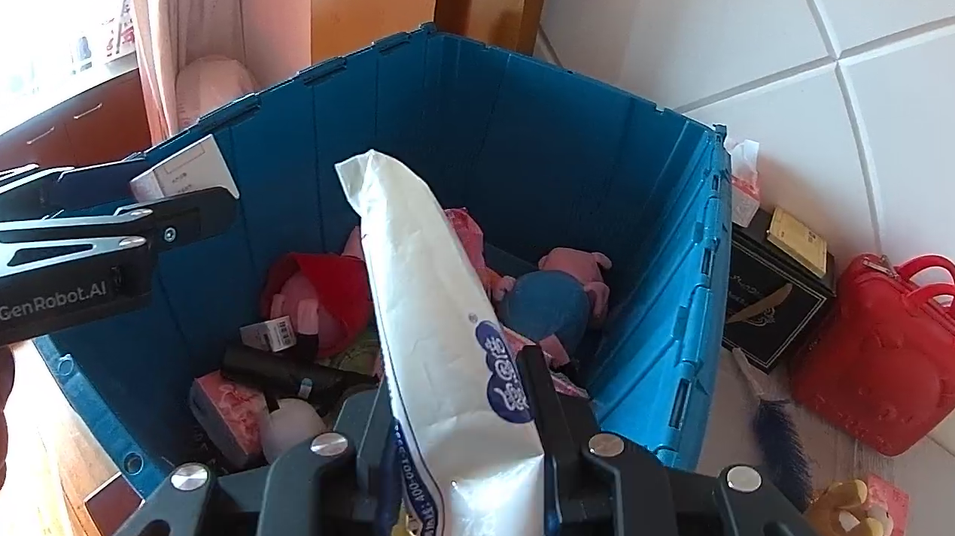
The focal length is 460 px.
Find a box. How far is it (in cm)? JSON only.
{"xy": [779, 299], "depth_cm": 51.3}
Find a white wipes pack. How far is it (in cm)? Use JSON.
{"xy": [469, 452], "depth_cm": 8.1}
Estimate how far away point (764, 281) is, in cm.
52.4
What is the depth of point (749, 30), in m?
0.493
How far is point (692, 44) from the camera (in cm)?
55.7
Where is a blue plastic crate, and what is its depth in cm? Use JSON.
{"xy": [553, 156], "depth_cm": 58.7}
